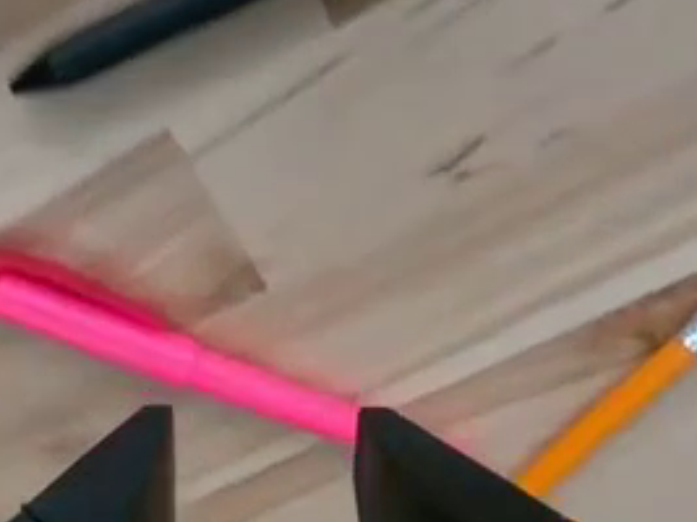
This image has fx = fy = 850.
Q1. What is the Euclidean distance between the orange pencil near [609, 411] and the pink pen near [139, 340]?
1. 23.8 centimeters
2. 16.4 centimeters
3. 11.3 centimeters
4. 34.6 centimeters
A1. 3.

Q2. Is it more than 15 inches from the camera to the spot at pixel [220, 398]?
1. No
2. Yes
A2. 1.

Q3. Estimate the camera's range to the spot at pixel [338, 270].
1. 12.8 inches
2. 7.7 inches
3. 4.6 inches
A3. 2.

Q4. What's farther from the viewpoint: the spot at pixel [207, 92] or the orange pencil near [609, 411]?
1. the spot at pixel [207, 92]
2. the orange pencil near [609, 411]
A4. 2.

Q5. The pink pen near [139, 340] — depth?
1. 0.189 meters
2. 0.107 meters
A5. 1.

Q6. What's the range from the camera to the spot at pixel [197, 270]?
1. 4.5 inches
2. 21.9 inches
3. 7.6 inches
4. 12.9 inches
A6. 3.

